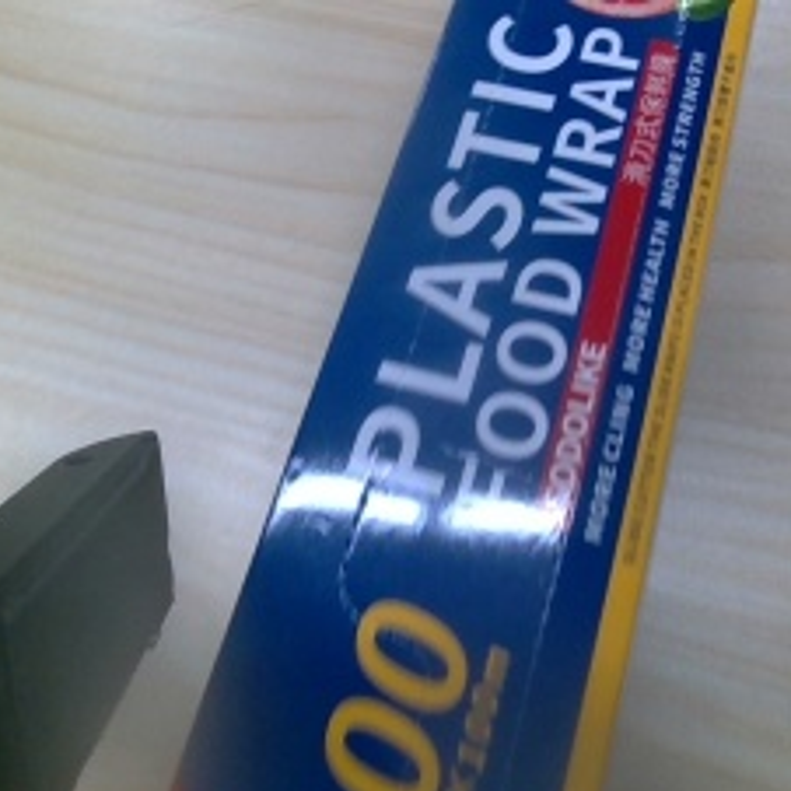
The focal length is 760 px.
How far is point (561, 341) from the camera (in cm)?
10.4
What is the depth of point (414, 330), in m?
0.106
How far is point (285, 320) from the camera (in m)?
0.171
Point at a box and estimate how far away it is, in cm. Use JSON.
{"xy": [407, 712], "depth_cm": 9.1}
